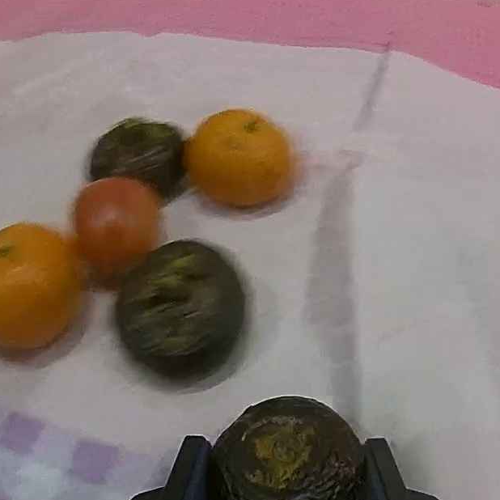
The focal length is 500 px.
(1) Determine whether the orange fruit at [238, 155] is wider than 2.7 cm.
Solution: Yes.
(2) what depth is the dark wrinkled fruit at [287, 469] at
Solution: 10.1 cm.
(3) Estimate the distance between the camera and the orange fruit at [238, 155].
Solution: 16.0 cm.
